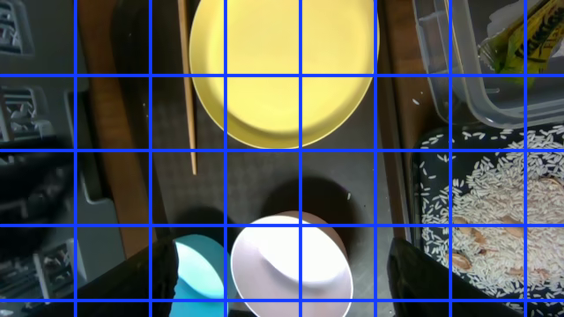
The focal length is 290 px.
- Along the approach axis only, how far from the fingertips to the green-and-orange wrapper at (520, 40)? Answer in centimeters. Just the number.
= 12.1
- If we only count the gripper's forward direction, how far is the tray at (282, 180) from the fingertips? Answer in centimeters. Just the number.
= 19.1
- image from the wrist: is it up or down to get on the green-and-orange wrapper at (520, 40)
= up
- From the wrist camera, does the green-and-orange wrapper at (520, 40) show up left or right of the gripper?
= right
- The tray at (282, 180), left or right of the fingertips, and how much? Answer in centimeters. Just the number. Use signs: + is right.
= 0.2
